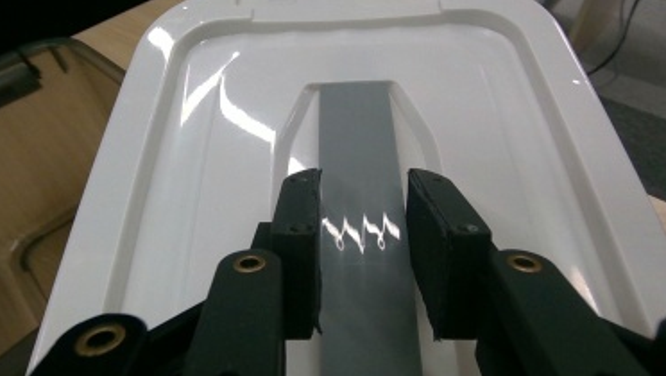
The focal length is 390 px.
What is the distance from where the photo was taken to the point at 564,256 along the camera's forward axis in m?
0.100

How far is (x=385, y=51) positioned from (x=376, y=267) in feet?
0.356

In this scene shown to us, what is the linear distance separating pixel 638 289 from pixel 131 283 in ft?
0.407

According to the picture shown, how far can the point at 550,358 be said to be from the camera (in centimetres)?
5.0

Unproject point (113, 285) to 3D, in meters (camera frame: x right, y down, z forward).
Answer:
(-0.055, 0.024, 0.097)

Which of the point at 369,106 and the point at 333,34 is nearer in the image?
the point at 369,106

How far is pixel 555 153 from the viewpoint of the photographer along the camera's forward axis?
126 millimetres

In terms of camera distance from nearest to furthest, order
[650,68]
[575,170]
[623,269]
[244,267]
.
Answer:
[244,267]
[623,269]
[575,170]
[650,68]

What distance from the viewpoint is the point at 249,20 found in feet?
0.571

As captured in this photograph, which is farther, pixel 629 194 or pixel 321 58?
pixel 321 58

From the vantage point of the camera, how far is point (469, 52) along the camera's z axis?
0.543ft

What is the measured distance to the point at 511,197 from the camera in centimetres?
11.6

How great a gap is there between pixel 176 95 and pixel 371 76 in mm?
83

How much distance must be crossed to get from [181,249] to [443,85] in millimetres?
115

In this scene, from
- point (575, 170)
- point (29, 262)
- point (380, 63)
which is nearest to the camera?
point (575, 170)

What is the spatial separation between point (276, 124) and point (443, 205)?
0.275 feet

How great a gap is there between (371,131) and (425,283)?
0.194ft

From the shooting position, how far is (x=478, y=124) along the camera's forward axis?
0.458ft

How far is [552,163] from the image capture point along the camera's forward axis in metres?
0.123

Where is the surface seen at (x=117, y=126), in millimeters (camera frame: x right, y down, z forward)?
(-79, -23, 141)

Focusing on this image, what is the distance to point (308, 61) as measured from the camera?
0.168 m

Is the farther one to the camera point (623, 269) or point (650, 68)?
point (650, 68)

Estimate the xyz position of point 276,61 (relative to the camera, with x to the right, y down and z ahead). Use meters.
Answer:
(-0.025, -0.055, 0.169)
